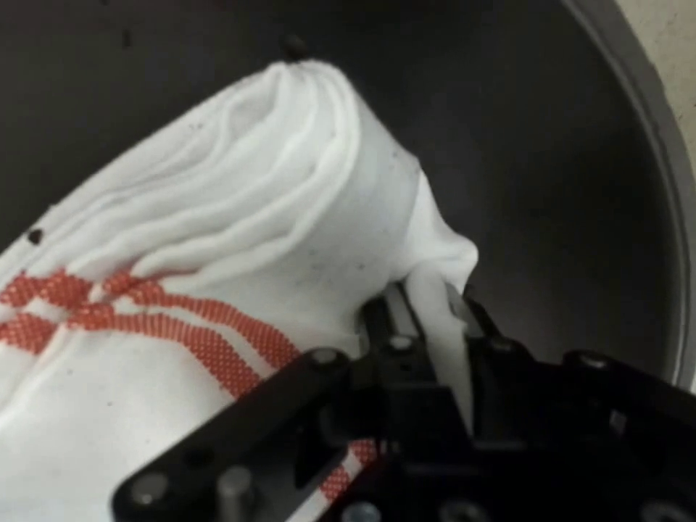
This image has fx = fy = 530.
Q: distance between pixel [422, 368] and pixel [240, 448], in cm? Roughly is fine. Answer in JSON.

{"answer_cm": 5}

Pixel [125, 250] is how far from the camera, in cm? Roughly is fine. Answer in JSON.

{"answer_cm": 14}

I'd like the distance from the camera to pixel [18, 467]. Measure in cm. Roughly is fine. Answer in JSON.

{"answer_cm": 14}

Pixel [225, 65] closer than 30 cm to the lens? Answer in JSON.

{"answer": true}

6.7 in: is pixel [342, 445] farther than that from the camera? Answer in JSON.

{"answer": false}

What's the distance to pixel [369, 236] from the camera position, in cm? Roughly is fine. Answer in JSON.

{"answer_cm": 15}

